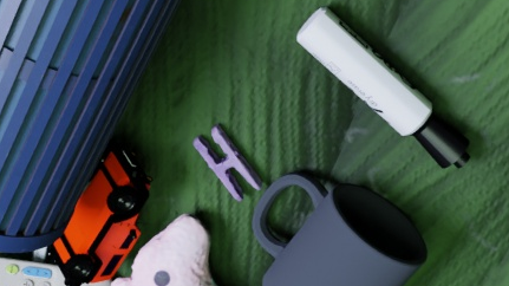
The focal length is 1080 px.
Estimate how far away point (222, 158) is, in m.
0.683
